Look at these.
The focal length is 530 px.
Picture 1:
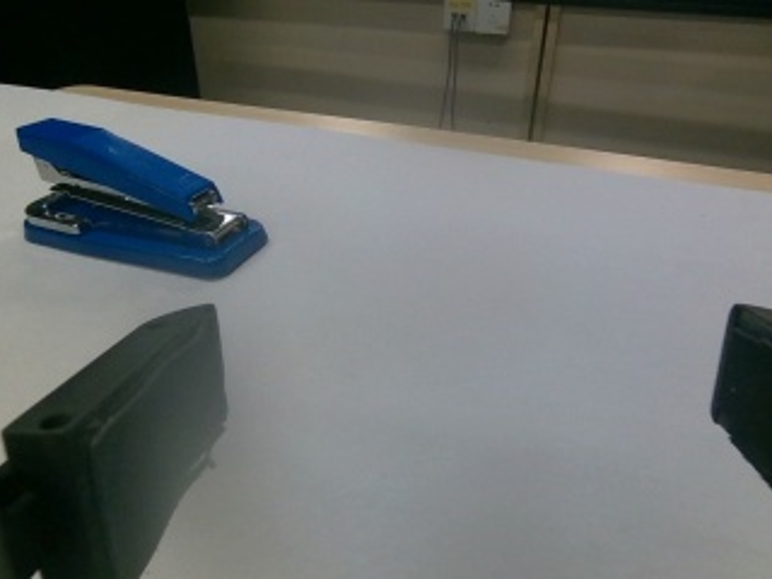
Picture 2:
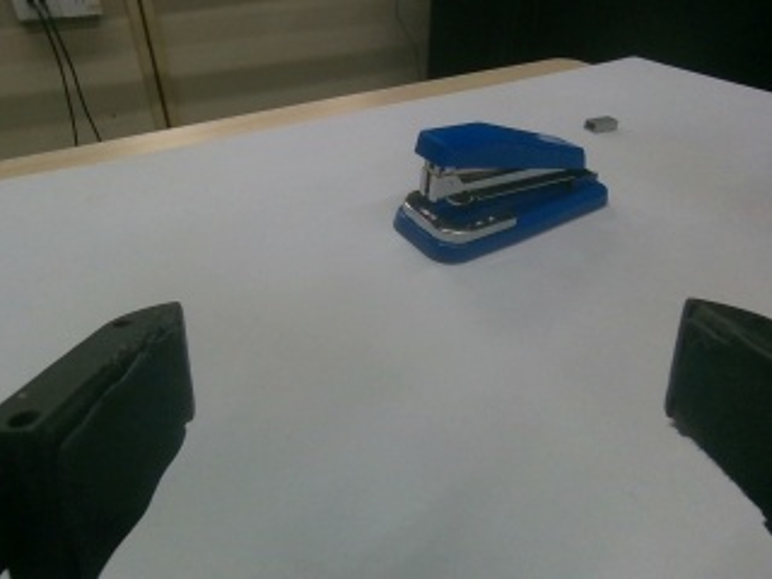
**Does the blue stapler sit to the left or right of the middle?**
Right.

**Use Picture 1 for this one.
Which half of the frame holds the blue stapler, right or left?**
Left.

